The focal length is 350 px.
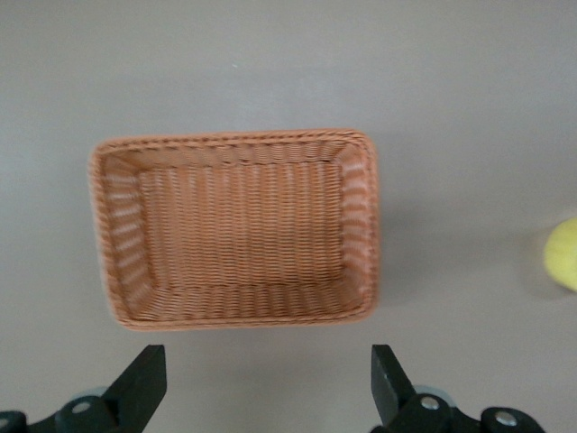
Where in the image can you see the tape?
(564,253)

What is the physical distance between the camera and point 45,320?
1.660 feet

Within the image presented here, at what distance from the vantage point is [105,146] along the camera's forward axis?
404mm

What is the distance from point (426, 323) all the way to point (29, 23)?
673mm

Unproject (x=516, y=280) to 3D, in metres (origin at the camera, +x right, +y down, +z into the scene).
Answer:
(0.328, 0.087, 0.506)

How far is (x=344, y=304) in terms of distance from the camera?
460 millimetres

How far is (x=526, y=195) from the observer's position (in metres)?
0.486

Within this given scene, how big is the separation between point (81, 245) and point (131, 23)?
306 mm

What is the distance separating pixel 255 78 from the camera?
458 millimetres

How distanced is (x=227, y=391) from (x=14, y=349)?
0.319 metres

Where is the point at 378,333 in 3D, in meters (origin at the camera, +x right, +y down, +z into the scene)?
(0.128, 0.167, 0.515)

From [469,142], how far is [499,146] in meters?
0.043

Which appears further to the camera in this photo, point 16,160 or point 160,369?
point 16,160

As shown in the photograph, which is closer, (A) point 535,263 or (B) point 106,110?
(B) point 106,110

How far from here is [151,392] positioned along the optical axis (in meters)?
0.135

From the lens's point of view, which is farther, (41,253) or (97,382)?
(97,382)

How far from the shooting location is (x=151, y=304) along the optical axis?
0.475 meters

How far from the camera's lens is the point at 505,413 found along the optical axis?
0.096 metres
